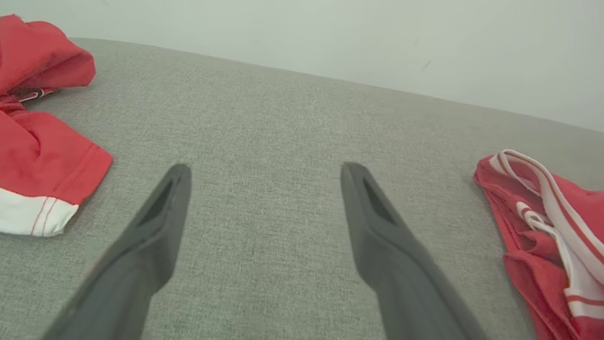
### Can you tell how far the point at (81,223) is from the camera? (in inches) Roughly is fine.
8 inches.

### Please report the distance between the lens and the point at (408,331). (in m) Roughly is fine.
Approximately 0.07 metres.

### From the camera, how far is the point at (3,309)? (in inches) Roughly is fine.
The depth is 7 inches.

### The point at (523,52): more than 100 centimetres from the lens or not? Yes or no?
No

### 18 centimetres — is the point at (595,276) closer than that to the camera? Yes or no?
No

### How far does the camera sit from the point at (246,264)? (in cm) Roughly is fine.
Approximately 22 centimetres.

